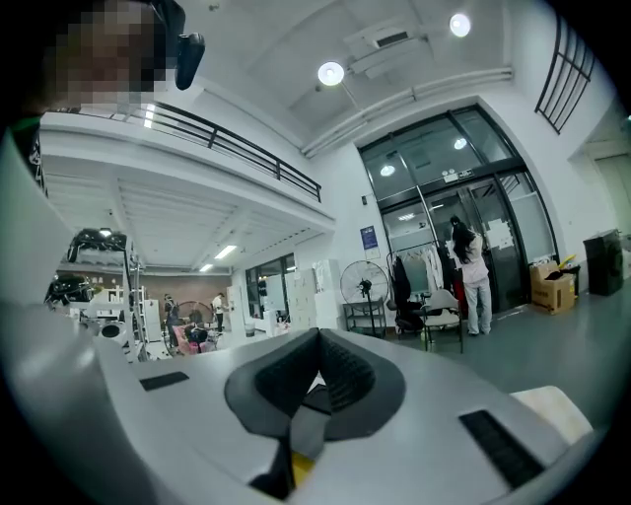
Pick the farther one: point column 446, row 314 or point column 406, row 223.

point column 406, row 223

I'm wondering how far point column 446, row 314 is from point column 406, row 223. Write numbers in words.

two hundred two centimetres

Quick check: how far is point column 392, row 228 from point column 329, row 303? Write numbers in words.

two hundred twenty-one centimetres

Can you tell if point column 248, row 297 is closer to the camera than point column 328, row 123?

no

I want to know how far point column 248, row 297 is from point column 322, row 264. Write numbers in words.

four hundred seventy-one centimetres

